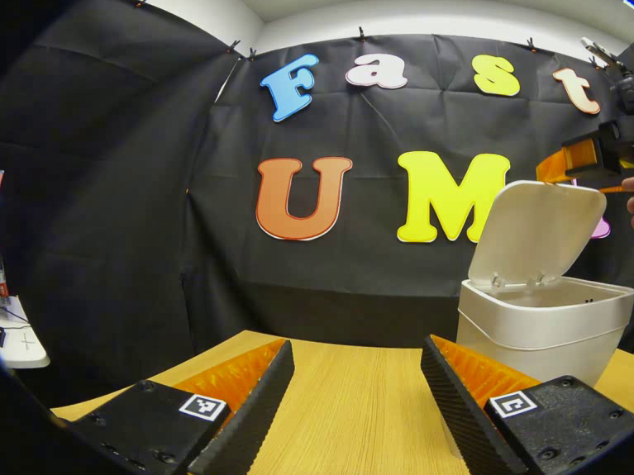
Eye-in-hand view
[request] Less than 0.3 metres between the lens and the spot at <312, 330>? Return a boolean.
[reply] False
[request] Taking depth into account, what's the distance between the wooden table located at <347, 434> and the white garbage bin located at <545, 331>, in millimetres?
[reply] 317 millimetres.
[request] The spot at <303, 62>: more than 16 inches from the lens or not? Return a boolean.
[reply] True
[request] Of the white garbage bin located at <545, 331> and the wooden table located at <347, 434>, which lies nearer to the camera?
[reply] The white garbage bin.
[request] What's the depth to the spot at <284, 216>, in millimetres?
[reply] 755 millimetres.
